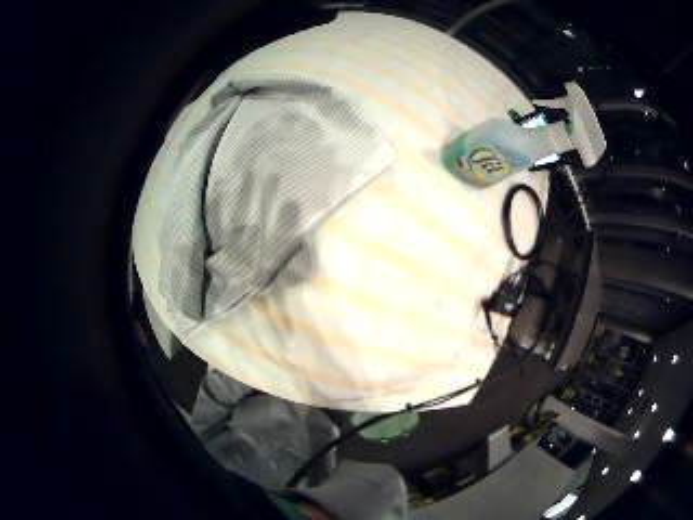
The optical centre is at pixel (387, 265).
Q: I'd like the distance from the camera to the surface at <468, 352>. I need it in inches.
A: Its depth is about 10.3 in.
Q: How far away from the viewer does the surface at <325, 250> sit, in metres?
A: Depth: 0.175 m.
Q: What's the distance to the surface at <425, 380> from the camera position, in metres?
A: I'd say 0.236 m.
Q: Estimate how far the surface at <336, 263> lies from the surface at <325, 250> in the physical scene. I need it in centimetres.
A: roughly 1.9 cm
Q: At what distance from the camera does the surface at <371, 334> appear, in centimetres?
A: 19.9 cm.
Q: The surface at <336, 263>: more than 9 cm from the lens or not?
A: Yes.
